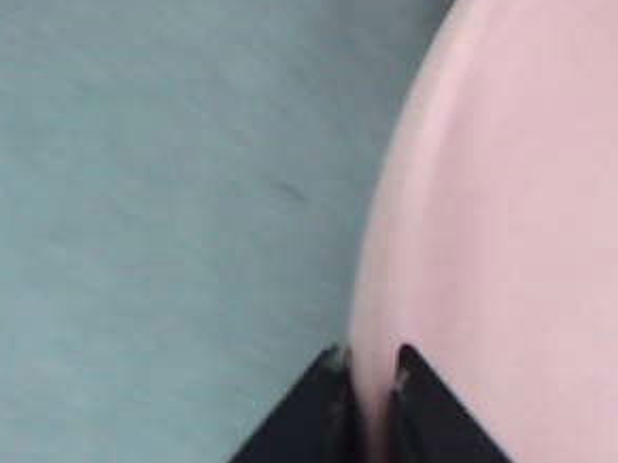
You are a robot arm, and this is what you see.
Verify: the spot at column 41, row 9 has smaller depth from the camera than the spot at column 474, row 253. Nope
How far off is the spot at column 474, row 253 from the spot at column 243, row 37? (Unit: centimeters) 22.5 cm
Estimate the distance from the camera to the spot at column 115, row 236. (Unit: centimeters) 35.4 cm
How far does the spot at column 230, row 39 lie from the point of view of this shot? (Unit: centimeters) 34.3 cm
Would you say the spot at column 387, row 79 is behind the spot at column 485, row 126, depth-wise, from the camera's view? Yep
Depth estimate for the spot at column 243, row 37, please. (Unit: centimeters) 34.2 cm
